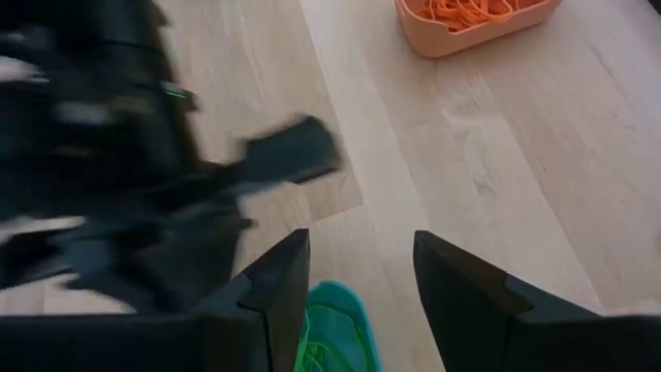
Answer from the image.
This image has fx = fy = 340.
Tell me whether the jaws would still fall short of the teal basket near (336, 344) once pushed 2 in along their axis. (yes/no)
yes
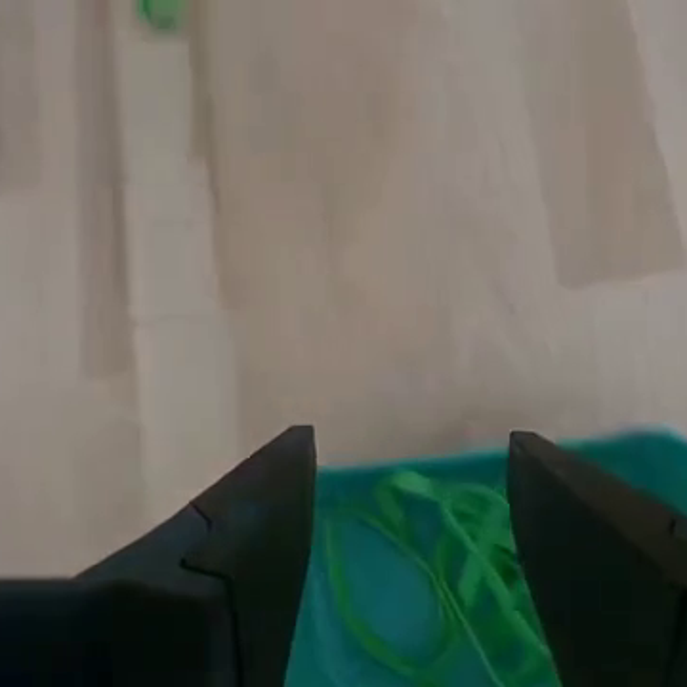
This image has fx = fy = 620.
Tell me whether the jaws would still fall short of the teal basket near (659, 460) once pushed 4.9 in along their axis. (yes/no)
no
